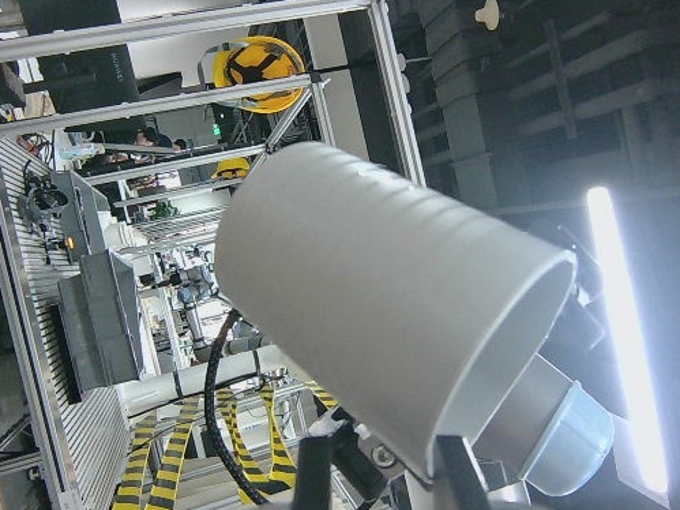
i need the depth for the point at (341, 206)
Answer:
Somewhere near 26 cm.
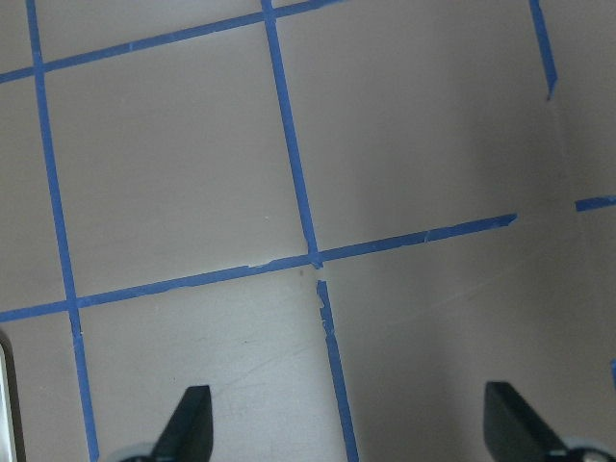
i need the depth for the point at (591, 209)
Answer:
Somewhere near 40 cm.
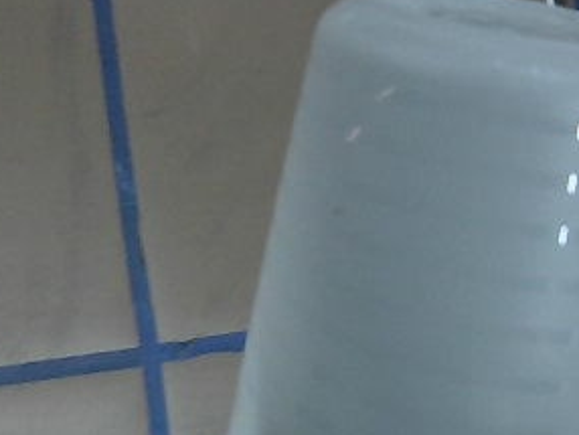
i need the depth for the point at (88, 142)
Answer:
Somewhere near 49 cm.
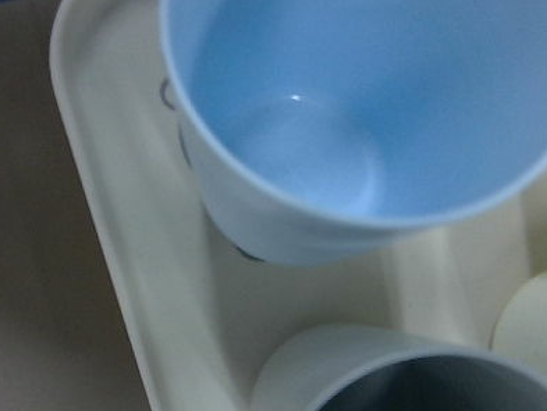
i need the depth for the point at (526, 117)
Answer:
Somewhere near 14 cm.
